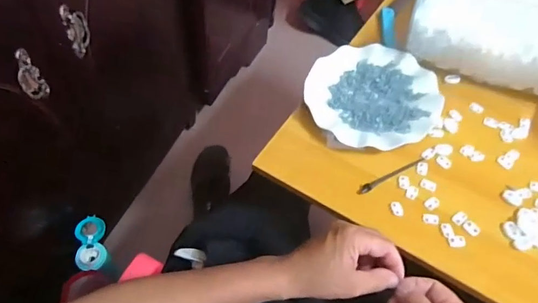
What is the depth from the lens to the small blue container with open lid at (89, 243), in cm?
86.3
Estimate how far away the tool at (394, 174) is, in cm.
55.5
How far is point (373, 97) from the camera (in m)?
0.592
